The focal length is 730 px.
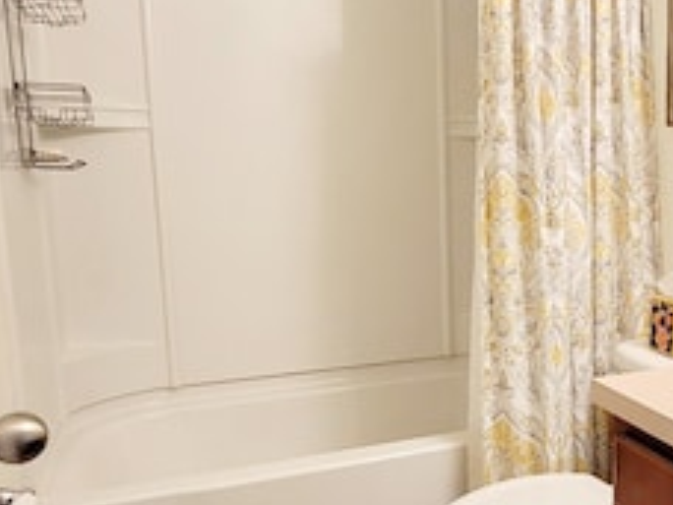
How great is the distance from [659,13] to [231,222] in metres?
1.56

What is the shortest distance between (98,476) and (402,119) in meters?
1.48

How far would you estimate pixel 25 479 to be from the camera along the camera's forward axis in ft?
6.50

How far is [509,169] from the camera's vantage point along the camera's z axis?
6.09 ft

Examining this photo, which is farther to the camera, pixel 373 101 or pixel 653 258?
pixel 373 101

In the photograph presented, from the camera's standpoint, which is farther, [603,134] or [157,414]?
[157,414]

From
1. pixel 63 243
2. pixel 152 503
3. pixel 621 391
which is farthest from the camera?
pixel 63 243

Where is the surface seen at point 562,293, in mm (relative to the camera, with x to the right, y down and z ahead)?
(589, 108, 1856)

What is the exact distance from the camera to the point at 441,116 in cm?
275

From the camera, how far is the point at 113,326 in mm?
2660

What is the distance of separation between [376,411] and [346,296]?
1.47 ft

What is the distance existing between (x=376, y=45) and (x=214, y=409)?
1370 millimetres

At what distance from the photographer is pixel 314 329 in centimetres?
279

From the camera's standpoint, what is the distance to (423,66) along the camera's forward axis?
8.93 feet

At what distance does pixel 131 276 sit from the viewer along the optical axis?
2661 mm

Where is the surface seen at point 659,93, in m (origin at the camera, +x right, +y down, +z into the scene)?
(0.89, -0.46, 1.90)

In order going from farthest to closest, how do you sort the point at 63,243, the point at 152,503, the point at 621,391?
the point at 63,243 > the point at 152,503 > the point at 621,391

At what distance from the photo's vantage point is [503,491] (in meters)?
1.64

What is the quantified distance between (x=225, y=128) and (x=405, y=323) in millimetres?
920

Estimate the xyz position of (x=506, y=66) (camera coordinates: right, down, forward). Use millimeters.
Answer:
(427, -473, 1821)

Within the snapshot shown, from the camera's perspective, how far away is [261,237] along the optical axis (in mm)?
2732

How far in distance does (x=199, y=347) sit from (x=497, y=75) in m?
1.44
